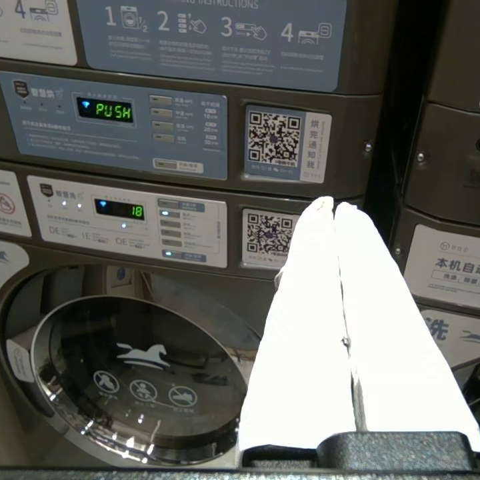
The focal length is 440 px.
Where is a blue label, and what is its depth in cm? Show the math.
Location: (250, 42)
Endpoints: (85, 45), (341, 45)
Size in the image = 341 - 85 = 256 px
Actual size ~ 28.0 cm
Distance from the camera = focal length * actual size / size in the image = 440 * 28.0 / 256 = 48.1 cm
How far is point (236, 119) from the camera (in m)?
0.511
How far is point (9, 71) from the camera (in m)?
0.513
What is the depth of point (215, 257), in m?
0.619
